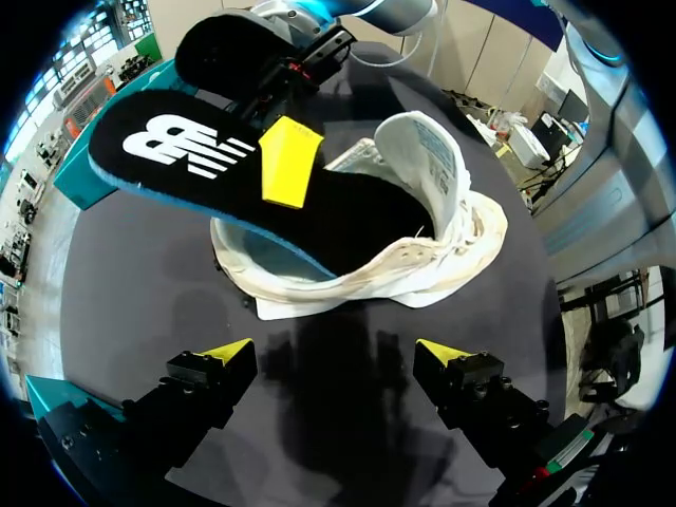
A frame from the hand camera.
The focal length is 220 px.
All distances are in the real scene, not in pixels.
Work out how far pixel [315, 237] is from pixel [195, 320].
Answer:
0.189 m
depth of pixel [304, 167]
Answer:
0.096 m
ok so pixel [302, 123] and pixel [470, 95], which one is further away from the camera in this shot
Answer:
Pixel [470, 95]
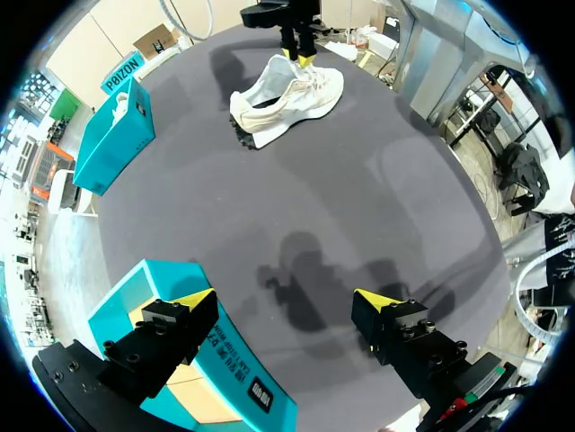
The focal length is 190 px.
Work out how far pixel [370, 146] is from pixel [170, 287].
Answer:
0.437 m
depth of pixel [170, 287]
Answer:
0.213 m
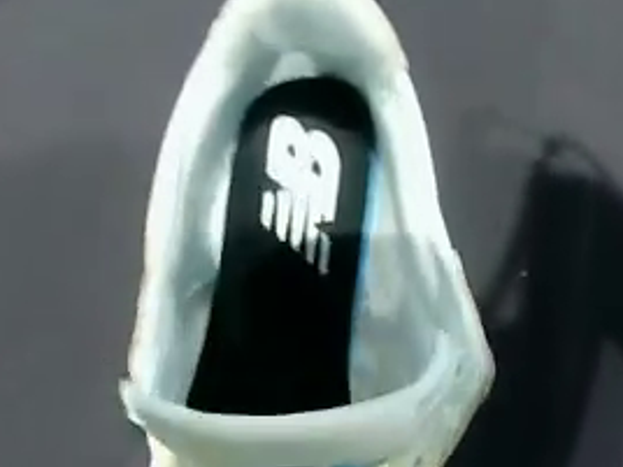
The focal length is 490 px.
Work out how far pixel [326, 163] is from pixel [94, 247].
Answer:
0.119 m
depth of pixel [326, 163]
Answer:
0.190 m
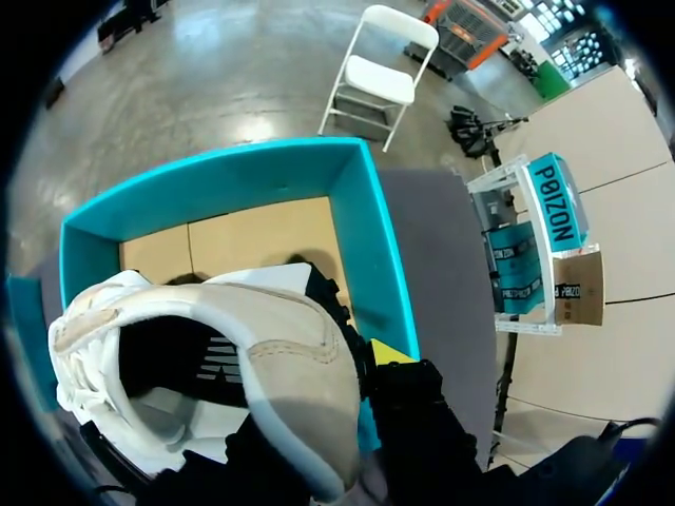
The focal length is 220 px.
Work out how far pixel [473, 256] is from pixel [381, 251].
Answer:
0.308 m
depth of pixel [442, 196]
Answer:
0.406 m
